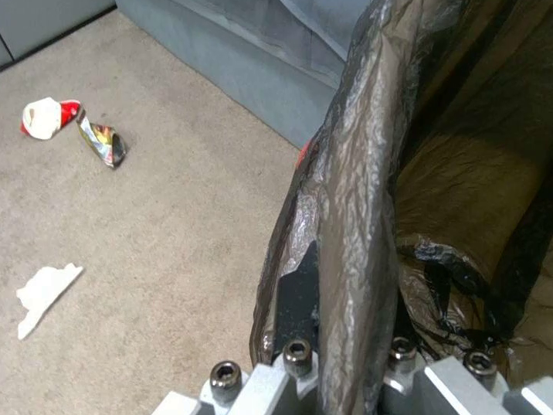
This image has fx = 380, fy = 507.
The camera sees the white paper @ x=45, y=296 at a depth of 748 mm.
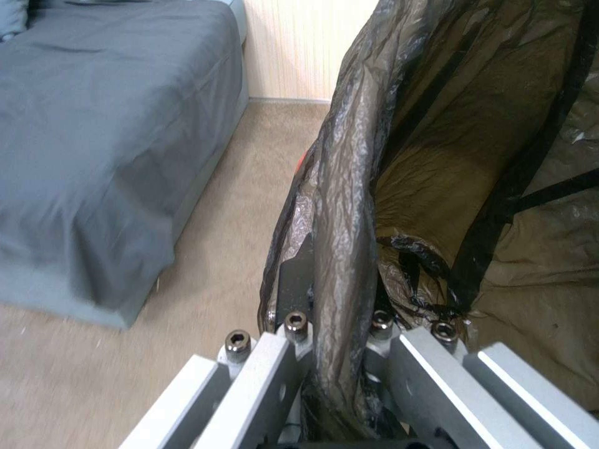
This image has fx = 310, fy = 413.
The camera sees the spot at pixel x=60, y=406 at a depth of 554 mm.
